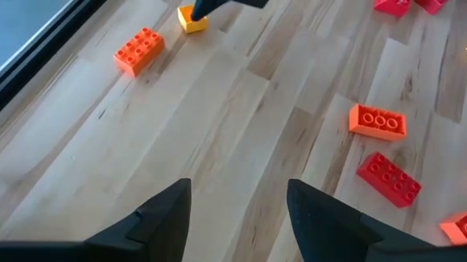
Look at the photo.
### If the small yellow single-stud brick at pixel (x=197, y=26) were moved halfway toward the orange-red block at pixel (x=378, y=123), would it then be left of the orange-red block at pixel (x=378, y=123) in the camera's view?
yes

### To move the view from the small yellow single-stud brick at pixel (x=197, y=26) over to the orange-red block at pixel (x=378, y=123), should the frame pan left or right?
right

